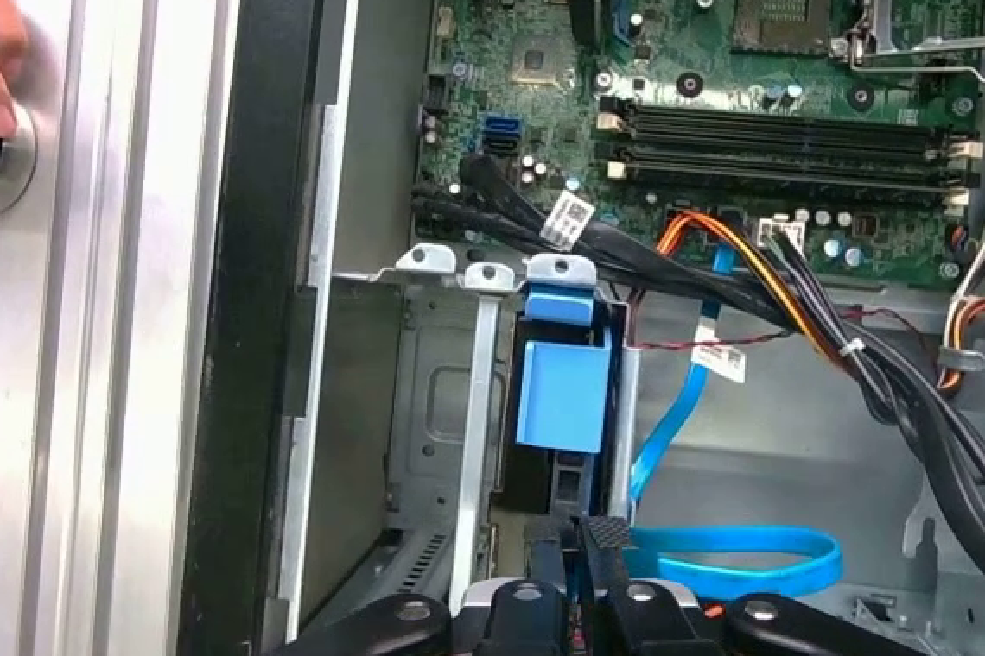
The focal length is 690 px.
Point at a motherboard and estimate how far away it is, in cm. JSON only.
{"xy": [648, 42], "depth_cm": 31.0}
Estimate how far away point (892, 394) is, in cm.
23.8
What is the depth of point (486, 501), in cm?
17.6
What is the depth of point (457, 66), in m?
0.316
